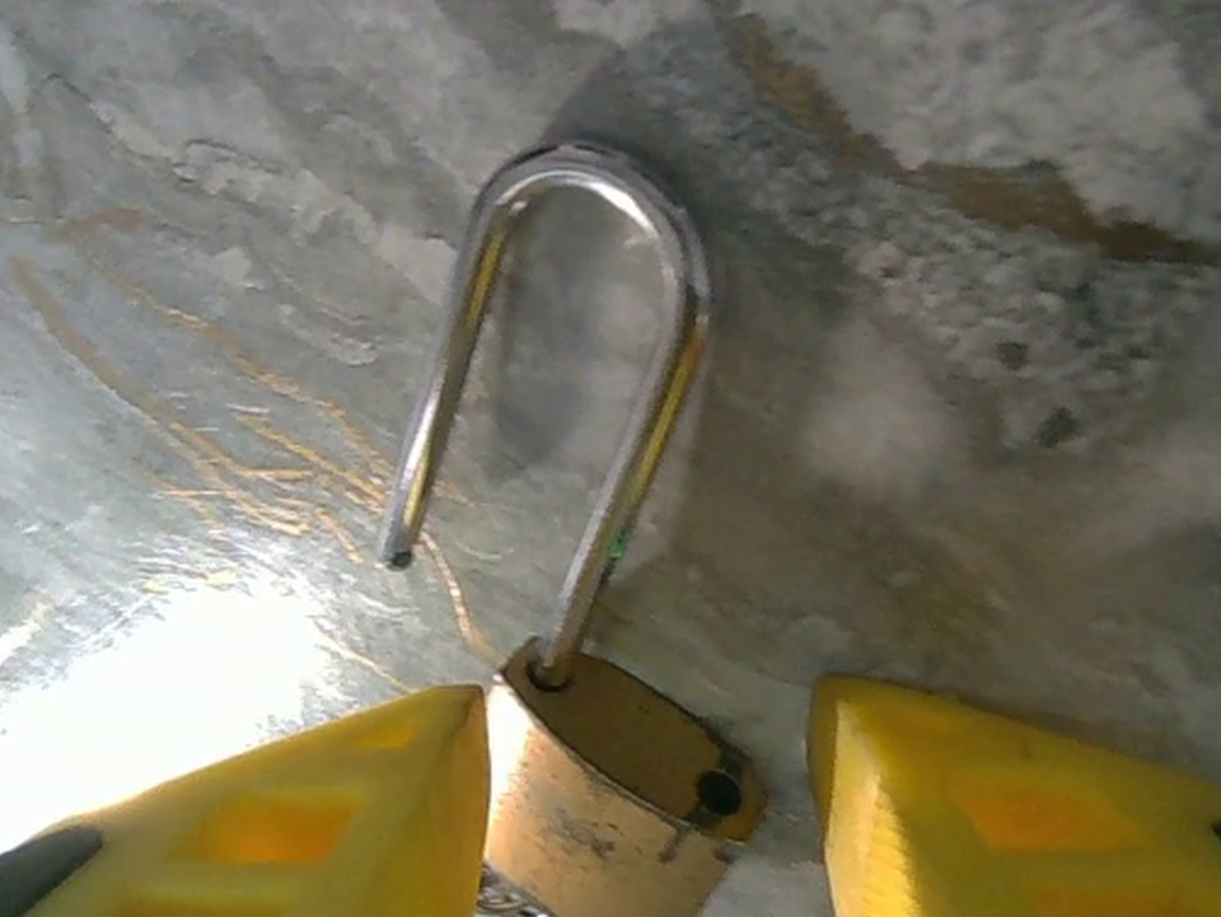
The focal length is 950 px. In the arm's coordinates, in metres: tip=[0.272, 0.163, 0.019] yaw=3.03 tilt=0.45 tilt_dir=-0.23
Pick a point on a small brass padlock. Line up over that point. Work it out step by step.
Small brass padlock: pixel (609, 791)
Going straight down, the gripper lands at: (659, 724)
Gap right in the picture: about -0.002 m
Gap up in the picture: about -0.004 m
Picture right, in the arm's axes = (cos(yaw), sin(yaw)) = (cos(3.03), sin(3.03)) = (-0.994, 0.111)
Picture up, in the arm's axes = (-sin(yaw), cos(yaw)) = (-0.111, -0.994)
Move = gap right * picture right + gap up * picture up = -0.002 * (-0.994, 0.111) + (-0.004) * (-0.111, -0.994) = (0.002, 0.004) m
Target = tip + move = (0.272, 0.163) + (0.002, 0.004) = (0.274, 0.167) m
Distance to move = sqrt(0.002^2 + 0.004^2) = 0.004 m
Lined up to begin with (within 0.02 m)? 0.004 < 0.02, so yes
